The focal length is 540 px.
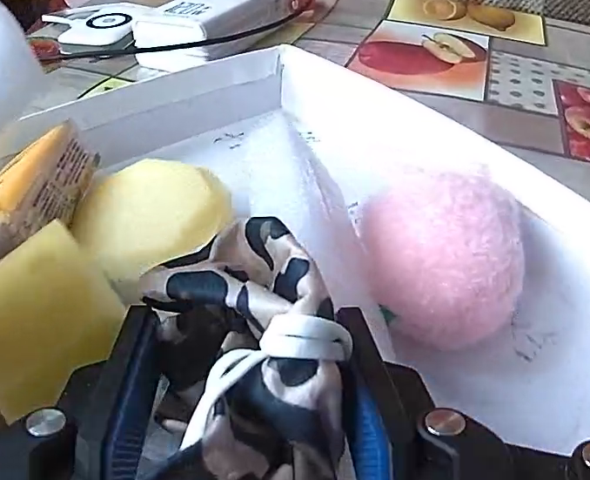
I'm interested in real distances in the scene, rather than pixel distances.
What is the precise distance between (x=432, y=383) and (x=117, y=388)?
0.118m

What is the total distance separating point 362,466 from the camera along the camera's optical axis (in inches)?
3.39

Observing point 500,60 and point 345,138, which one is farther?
point 500,60

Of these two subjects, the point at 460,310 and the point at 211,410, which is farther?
the point at 460,310

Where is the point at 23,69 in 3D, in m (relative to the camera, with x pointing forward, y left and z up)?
(0.100, 0.057, 0.036)

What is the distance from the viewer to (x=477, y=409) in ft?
0.547

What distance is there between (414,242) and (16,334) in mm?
119

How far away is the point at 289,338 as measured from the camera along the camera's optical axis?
93 millimetres

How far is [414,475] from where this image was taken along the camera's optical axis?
0.249 feet

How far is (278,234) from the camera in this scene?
11.4 cm

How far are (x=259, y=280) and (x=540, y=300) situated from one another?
140 mm

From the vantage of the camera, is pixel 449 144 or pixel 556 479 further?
pixel 449 144

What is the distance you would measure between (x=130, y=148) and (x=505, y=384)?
21.6 cm

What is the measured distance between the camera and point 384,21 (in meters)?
0.458

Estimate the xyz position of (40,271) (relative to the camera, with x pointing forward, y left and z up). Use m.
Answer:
(0.133, 0.068, -0.010)

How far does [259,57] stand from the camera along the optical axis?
298 mm

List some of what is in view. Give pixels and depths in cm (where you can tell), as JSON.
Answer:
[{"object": "pink fluffy ball", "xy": [443, 268], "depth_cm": 15.8}, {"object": "leopard-print cloth scrunchie", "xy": [251, 386], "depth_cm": 9.1}, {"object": "yellow packet", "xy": [43, 185]}]

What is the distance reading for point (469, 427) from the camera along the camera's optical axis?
82 mm
